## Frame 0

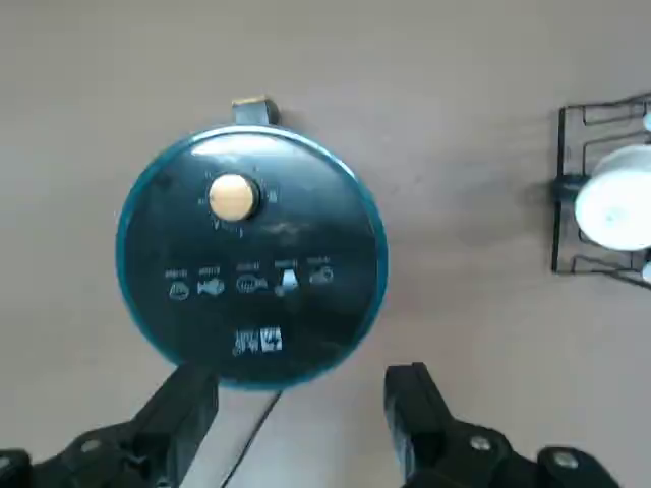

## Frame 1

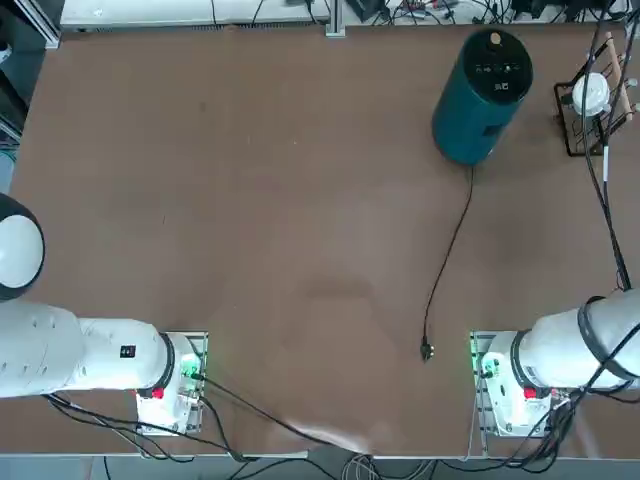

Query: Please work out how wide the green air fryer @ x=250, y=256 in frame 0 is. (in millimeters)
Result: About 208 mm
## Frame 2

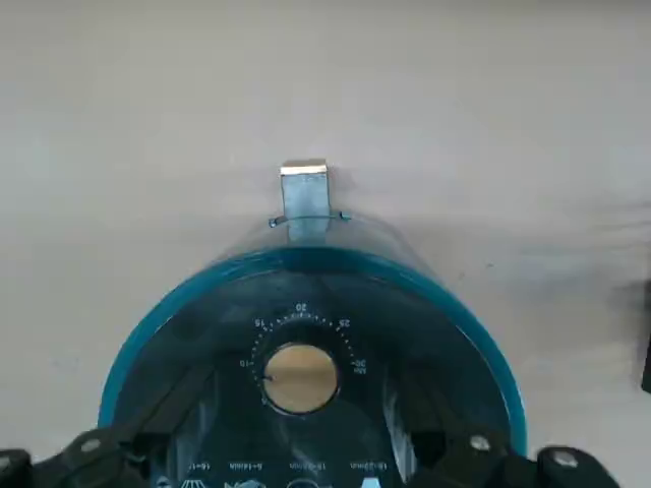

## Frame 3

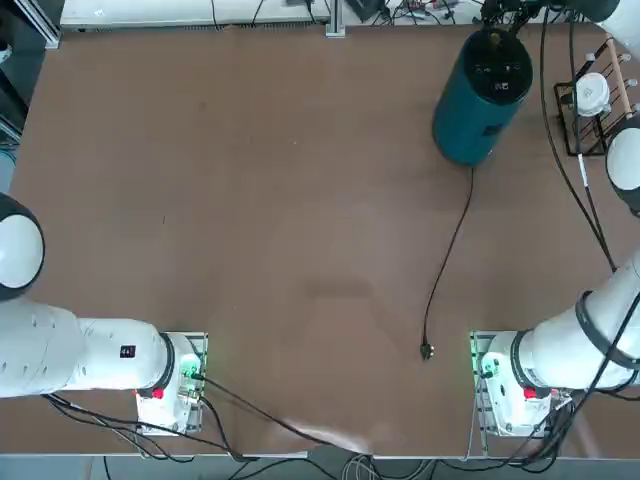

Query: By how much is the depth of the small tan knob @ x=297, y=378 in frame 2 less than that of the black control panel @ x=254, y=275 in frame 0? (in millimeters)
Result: 139 mm
